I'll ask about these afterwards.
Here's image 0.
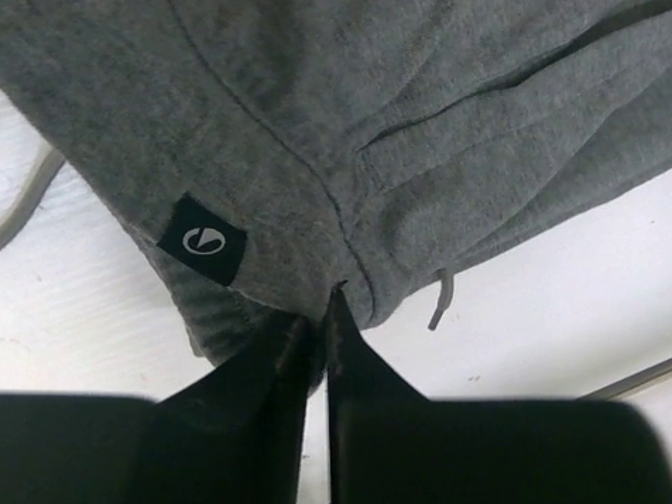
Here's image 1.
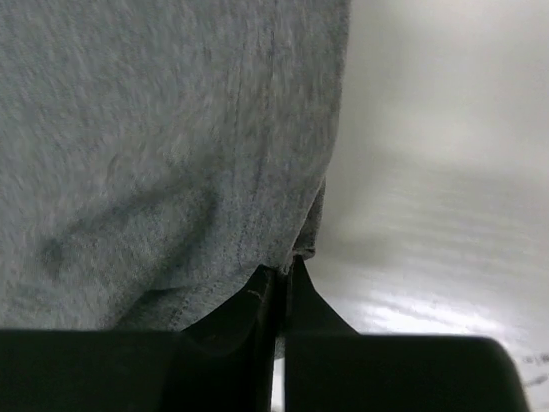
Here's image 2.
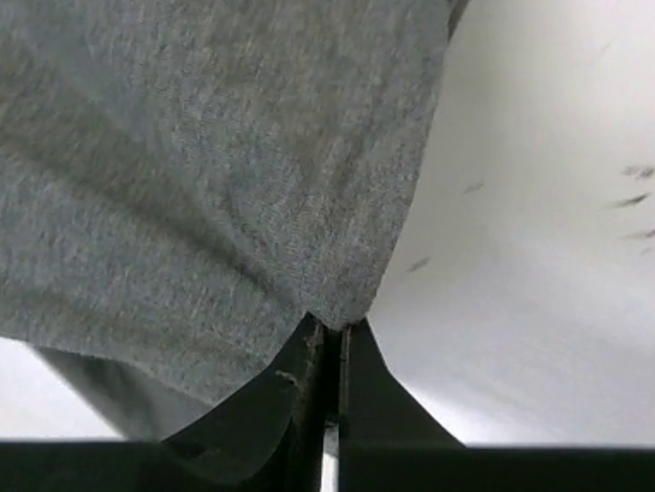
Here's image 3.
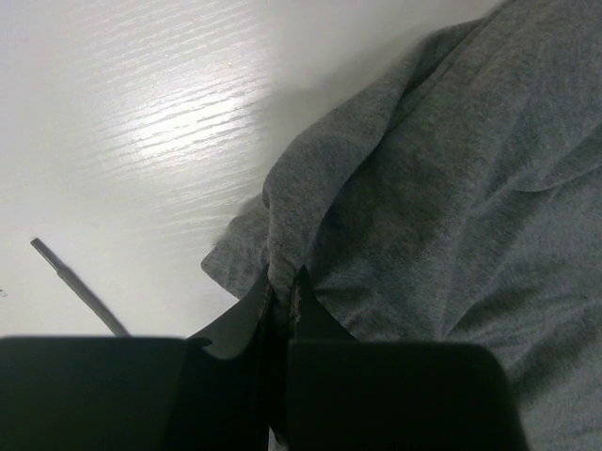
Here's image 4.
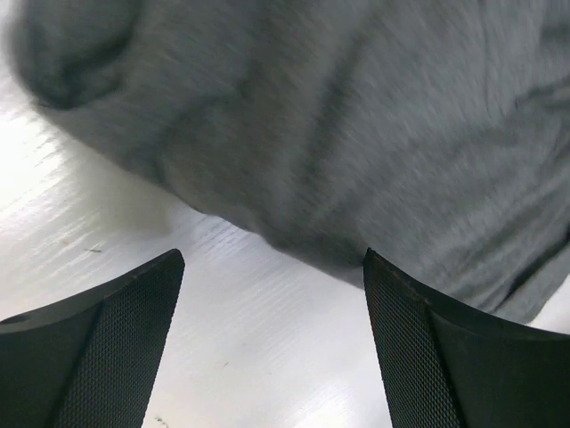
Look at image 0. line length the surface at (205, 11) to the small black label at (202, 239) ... 0.067 meters.
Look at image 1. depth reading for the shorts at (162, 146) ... 0.132 meters.
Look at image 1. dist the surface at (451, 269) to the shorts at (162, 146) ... 0.113 meters.
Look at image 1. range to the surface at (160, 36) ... 0.126 meters.
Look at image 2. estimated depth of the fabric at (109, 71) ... 0.215 meters.
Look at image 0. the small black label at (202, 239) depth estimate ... 0.173 meters.
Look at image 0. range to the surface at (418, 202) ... 0.216 meters.
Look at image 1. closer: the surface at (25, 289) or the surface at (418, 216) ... The surface at (418, 216).
